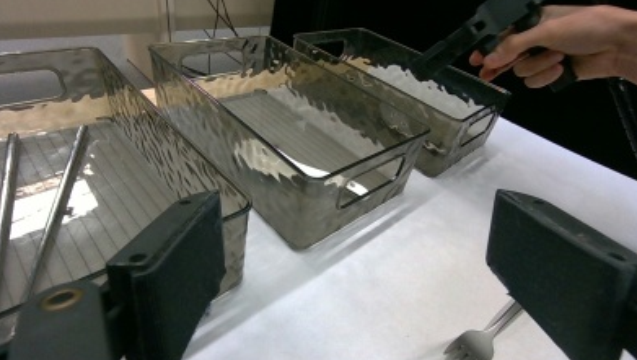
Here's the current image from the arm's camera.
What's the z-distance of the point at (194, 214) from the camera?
In this image, the depth of the point at (194, 214) is roughly 8.2 cm.
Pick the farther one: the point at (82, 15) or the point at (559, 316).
As for the point at (82, 15) and the point at (559, 316), the farther away is the point at (82, 15).
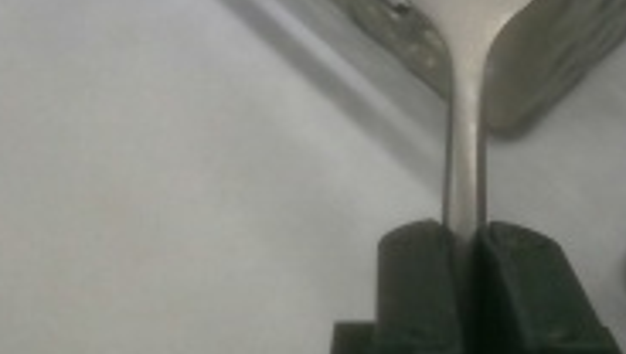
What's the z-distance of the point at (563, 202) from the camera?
In this image, the depth of the point at (563, 202) is roughly 20.6 cm.
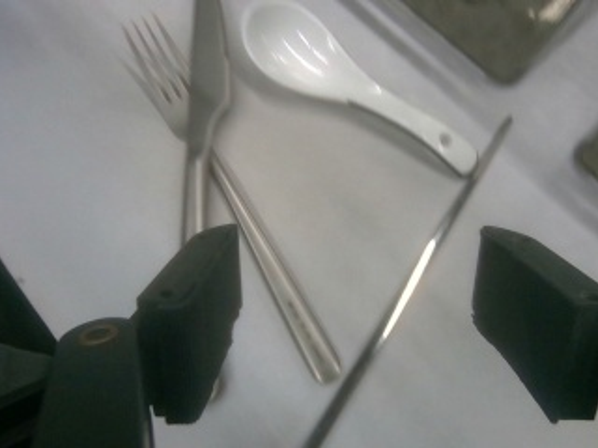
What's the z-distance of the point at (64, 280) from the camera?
In this image, the depth of the point at (64, 280) is roughly 19.1 cm.
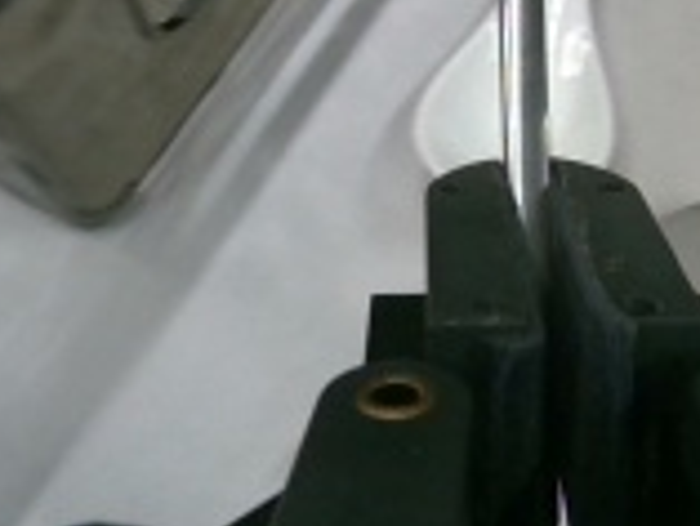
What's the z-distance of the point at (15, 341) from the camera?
In this image, the depth of the point at (15, 341) is roughly 21.6 cm.
